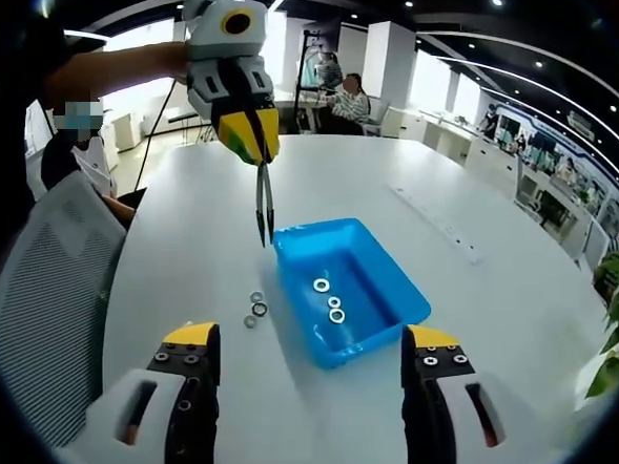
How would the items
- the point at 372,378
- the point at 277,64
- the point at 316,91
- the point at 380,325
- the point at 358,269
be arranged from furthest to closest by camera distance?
the point at 277,64 → the point at 316,91 → the point at 358,269 → the point at 380,325 → the point at 372,378

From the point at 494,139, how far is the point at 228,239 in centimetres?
503.6

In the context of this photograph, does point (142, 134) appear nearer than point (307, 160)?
No

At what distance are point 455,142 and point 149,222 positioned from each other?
136.56 inches

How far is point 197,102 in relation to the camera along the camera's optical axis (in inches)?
5.78

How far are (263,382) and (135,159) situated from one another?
12.185 ft

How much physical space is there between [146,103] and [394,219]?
4.787 m

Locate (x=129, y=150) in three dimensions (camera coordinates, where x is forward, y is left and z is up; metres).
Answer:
(2.801, 3.230, 1.435)

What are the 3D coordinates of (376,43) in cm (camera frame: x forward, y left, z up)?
(289.6, -124.6, 354.0)

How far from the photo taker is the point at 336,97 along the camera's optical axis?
6.549ft

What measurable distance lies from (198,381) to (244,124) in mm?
172

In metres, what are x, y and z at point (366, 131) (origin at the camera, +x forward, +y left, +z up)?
(2.173, -0.611, 1.085)

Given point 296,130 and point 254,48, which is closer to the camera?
point 254,48

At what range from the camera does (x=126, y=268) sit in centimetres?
24.6

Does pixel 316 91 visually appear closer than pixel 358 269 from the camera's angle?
No

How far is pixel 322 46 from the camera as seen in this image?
139.0 centimetres

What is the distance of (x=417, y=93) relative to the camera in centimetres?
367.8

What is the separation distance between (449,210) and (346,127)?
199.3 centimetres

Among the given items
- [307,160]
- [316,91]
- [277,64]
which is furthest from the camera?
[277,64]

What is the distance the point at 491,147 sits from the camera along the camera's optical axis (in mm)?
1722

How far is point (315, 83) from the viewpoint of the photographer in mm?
1608

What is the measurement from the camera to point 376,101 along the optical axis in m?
2.164

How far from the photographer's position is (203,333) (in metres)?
0.125
